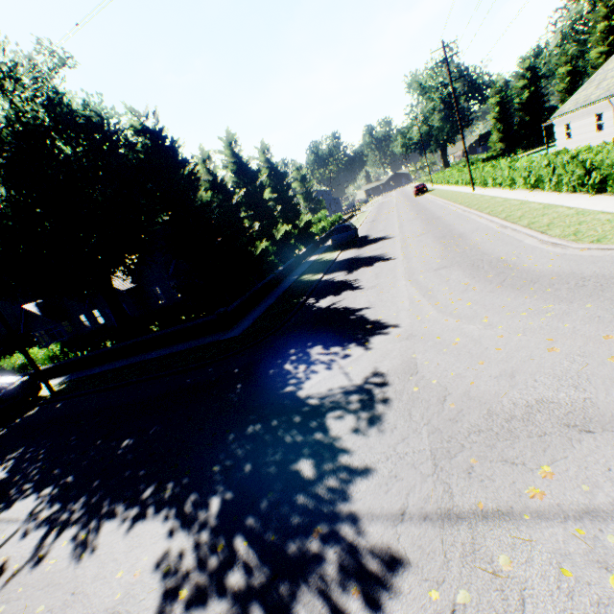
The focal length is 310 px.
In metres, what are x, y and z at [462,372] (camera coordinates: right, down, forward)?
(2.71, 1.14, 5.34)

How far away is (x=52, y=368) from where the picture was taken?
60.0ft

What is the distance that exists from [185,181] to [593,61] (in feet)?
223

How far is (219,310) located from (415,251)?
31.6 ft

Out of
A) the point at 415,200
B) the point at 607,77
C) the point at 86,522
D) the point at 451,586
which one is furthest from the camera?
the point at 415,200

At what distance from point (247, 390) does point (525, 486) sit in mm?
5808

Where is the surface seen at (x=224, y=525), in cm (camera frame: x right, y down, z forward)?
(-112, 299, 420)

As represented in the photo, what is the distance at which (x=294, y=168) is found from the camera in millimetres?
70062

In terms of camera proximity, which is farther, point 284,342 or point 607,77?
point 607,77

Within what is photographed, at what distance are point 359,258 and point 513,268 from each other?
10.3 meters

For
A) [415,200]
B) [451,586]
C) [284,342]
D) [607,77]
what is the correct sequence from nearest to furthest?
1. [451,586]
2. [284,342]
3. [607,77]
4. [415,200]

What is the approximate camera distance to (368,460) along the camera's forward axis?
433 centimetres

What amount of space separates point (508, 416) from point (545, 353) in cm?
162

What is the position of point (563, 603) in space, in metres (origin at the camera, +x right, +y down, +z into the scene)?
(1.99, 2.30, 2.38)

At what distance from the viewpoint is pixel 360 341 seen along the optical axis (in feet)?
26.1

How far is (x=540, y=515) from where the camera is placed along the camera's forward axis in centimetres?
298

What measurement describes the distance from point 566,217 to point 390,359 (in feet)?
31.5

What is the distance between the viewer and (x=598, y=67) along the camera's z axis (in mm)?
46281

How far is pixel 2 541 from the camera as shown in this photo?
5.70m

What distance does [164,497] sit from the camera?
516 centimetres

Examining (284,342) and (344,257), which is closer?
(284,342)

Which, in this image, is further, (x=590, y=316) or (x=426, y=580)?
(x=590, y=316)

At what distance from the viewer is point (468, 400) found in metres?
4.70
